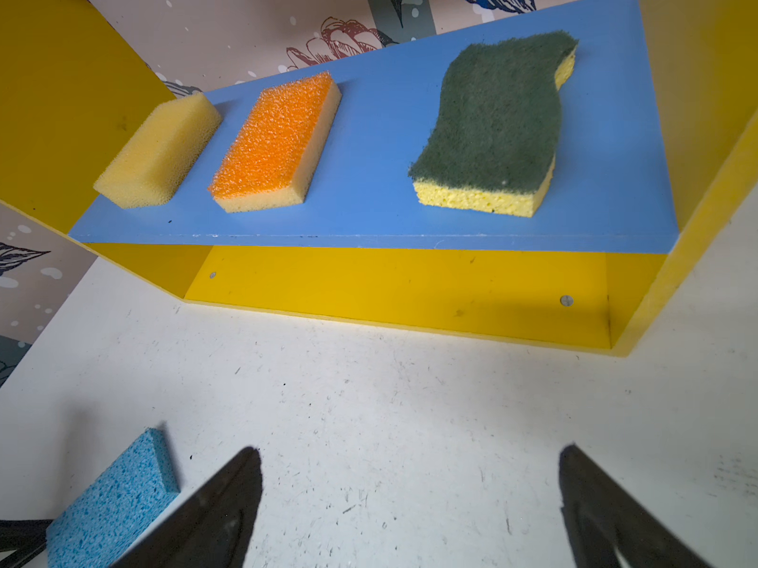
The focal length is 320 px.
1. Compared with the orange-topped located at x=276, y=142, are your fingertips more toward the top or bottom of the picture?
bottom
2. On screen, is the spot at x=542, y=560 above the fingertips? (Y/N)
N
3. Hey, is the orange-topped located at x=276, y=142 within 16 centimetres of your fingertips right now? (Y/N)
N
